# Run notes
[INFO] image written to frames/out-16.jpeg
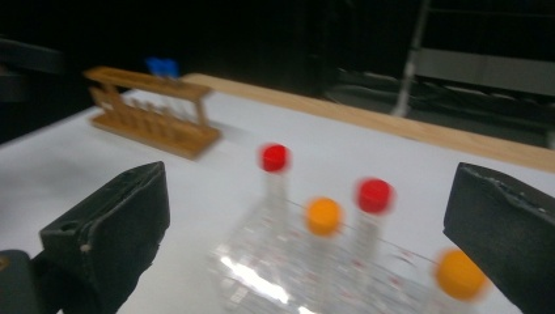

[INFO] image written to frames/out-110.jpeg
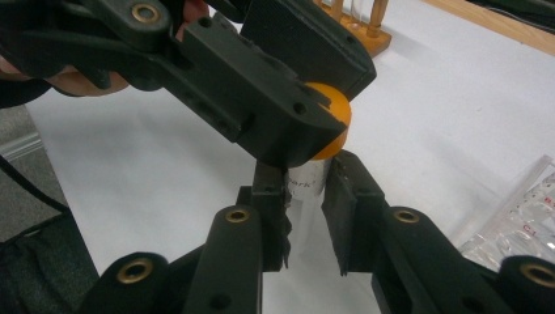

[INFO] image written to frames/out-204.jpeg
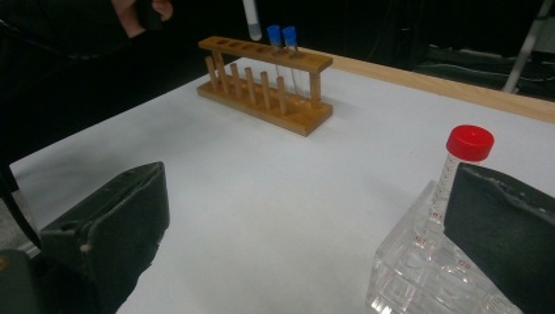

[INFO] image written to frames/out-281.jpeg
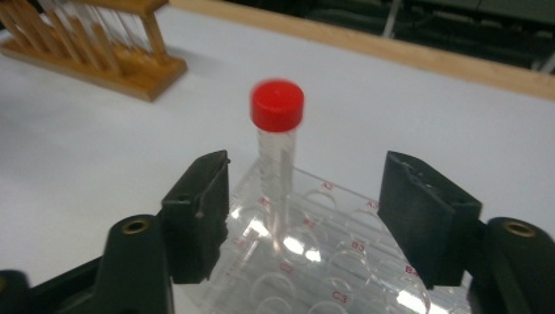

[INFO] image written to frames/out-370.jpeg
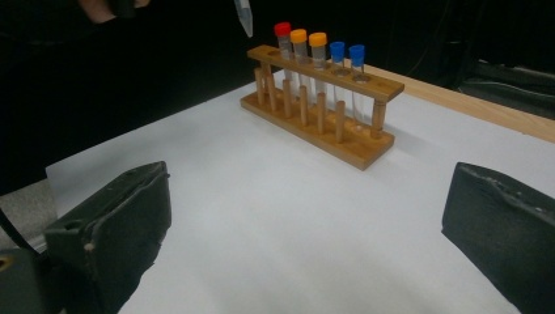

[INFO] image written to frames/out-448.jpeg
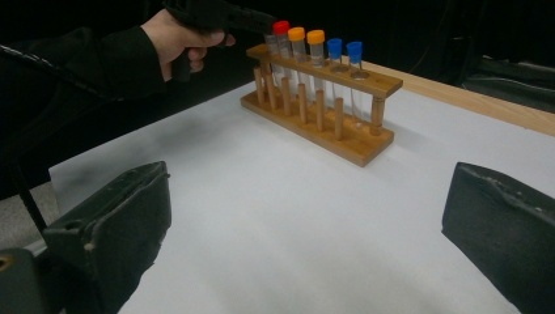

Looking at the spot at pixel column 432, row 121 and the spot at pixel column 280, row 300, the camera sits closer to the spot at pixel column 280, row 300.
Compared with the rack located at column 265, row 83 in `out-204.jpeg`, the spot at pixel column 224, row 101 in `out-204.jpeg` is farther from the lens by 74 millimeters.
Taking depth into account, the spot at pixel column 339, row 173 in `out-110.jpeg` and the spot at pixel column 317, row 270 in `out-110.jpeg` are 129 millimeters apart.
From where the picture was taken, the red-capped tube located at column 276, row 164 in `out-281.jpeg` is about 127 millimeters away.
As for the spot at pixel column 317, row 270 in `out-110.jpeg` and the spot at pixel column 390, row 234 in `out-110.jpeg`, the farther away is the spot at pixel column 317, row 270 in `out-110.jpeg`.
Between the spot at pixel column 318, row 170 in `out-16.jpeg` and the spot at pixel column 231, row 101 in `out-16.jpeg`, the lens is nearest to the spot at pixel column 318, row 170 in `out-16.jpeg`.
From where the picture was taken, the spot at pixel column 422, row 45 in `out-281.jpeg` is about 1533 millimeters away.
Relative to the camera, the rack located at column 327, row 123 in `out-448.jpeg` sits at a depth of 384 millimeters.
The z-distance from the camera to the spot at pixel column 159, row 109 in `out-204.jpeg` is 488 millimeters.
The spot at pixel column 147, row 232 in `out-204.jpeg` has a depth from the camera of 74 millimeters.
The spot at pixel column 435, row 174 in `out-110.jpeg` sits 239 millimeters from the camera.
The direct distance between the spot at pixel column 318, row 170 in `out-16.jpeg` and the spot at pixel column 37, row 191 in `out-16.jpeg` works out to 366 millimeters.
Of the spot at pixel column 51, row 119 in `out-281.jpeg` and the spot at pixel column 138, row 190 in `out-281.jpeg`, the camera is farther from the spot at pixel column 51, row 119 in `out-281.jpeg`.
